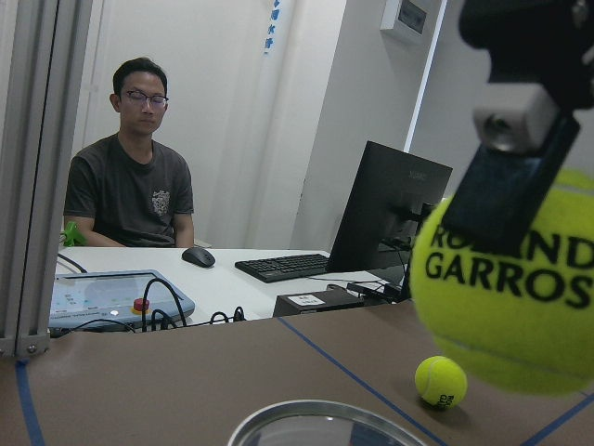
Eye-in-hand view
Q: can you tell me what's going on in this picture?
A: a gripper holds a yellow-green tennis ball over a brown table with another ball on it, while a man in glasses and a dark t-shirt sits at a white desk with a monitor, keyboard and mouse behind.
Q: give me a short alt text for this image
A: robot workspace with a man at a desk
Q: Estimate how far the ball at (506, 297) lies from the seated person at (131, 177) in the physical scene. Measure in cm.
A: 155.6 centimeters.
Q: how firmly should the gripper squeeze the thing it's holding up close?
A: use a firm but moderate grip, since it's round and springy and could pop out if squeezed off-center.
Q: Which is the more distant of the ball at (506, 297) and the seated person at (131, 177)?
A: The seated person.
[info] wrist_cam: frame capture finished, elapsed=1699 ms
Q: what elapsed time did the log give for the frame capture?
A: the log gave an elapsed time of 1699 ms.
